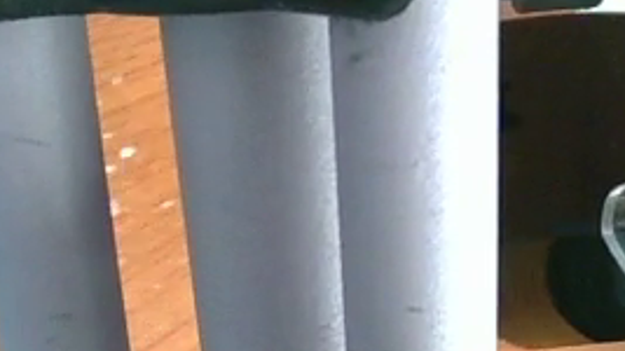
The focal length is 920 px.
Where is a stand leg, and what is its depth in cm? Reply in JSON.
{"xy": [413, 73], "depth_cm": 6.4}
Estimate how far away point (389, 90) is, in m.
0.064
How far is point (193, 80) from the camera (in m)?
0.077
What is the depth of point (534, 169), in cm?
29.1
